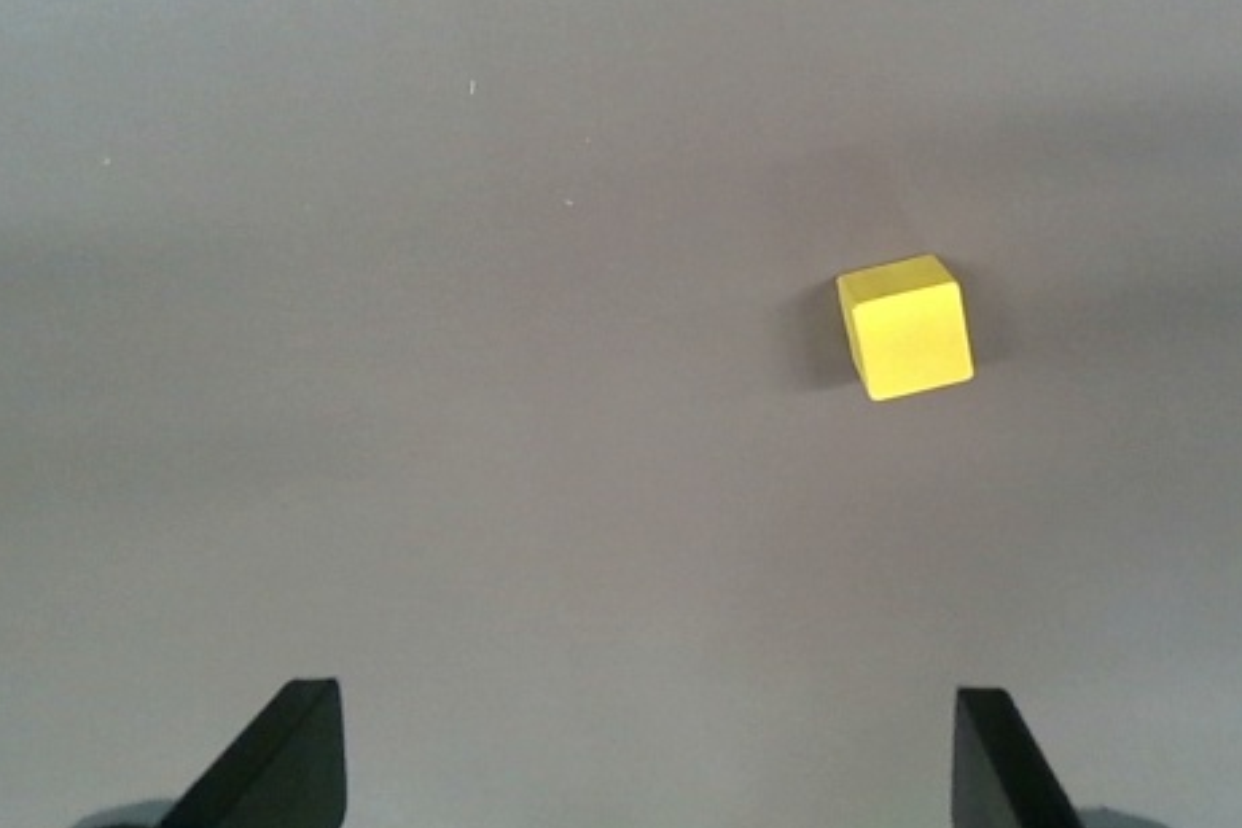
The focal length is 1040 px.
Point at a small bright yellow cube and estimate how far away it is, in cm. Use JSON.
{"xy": [901, 305], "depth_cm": 47.1}
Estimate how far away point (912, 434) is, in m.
0.543
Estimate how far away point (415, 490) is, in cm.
54.0
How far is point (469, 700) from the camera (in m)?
0.589
